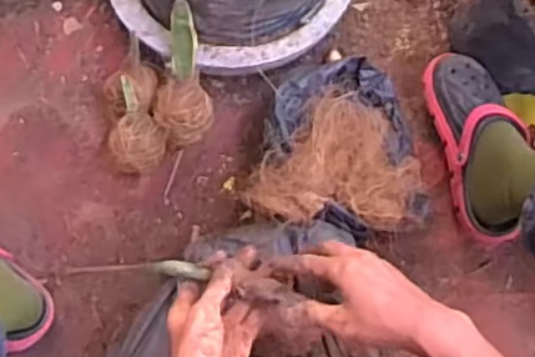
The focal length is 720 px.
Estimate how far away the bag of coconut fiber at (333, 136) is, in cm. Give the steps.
Edges: (241, 191), (424, 192)
True size ~ 24.0 cm
Apparent size = sqrt((424 - 241)**2 + (192 - 191)**2) = 183 px
Depth = focal length * true size / apparent size = 720 * 24.0 / 183 = 94.4 cm
